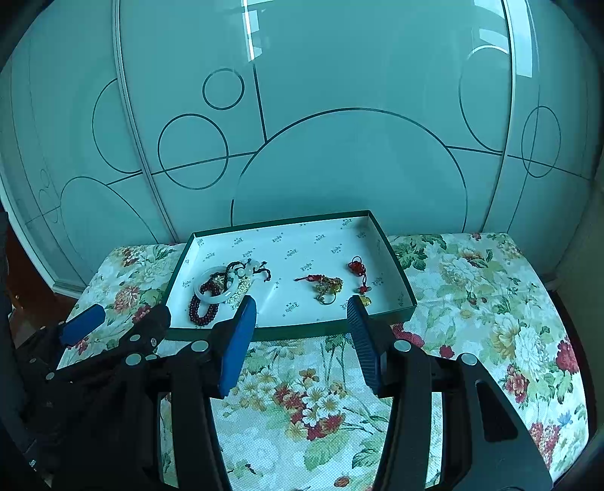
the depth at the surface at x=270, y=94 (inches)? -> 11.8
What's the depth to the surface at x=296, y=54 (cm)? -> 25.7
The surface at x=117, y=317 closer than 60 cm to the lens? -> yes
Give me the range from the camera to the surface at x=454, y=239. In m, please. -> 0.369
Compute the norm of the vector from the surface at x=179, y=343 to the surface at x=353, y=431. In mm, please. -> 241
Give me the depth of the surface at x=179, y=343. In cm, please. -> 26.3
